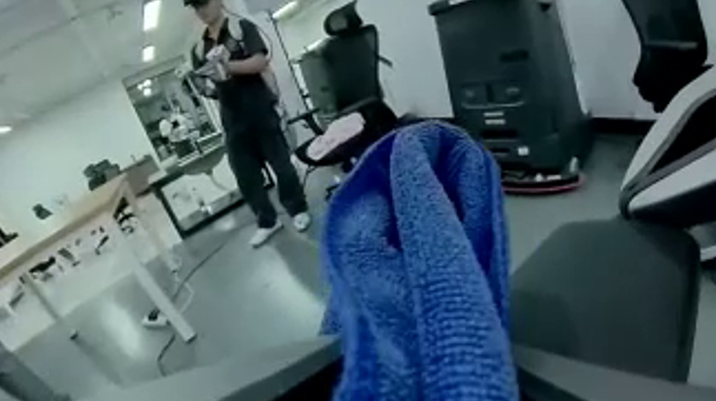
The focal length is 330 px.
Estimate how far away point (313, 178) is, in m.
2.76
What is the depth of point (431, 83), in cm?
276.2
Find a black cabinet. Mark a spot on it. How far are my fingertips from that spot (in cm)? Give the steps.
Where the fingertips would meet: pixel (422, 327), depth ≈ 11.0 cm
Black cabinet: pixel (504, 76), depth ≈ 146.5 cm
Ahead = object depth - fingertip depth = 146.5 - 11.0 = 135.5 cm
Right of the fingertips ≈ 47.0 cm
Down from the fingertips ≈ -50.5 cm
Total distance = √(ahead² + right² + down²) = √(135.5² + 47.0² + (-50.5)²) = 152.1 cm
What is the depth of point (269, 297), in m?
1.55
